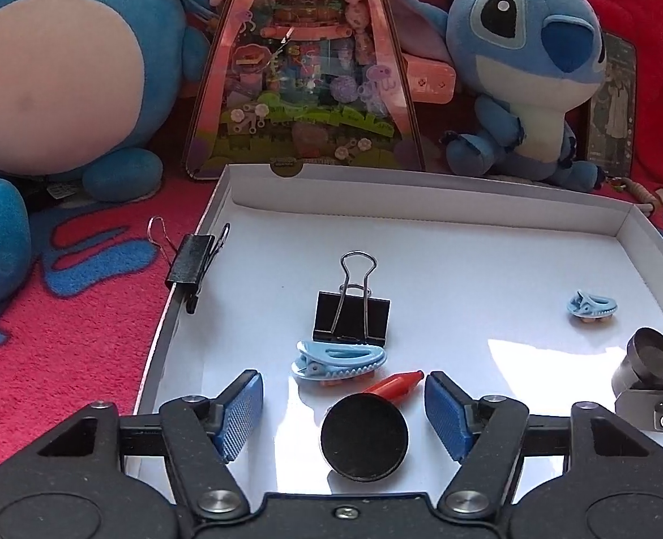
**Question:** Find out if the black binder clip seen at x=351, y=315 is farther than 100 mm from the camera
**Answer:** Yes

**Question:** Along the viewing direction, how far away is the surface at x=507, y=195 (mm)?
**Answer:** It's roughly 261 mm from the lens.

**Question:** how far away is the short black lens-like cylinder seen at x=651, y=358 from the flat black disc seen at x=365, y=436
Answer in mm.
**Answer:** Somewhere around 147 mm.

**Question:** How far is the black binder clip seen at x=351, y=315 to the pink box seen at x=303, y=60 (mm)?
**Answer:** Estimated: 186 mm.

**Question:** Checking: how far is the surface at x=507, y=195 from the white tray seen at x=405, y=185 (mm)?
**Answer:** My estimate is 71 mm.

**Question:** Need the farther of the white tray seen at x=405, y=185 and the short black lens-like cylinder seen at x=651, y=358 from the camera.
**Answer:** The white tray is deeper.

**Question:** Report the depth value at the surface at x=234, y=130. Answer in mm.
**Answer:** 289 mm from the camera.

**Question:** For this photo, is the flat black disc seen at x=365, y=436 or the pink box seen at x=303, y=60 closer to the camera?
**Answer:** Should be the flat black disc.

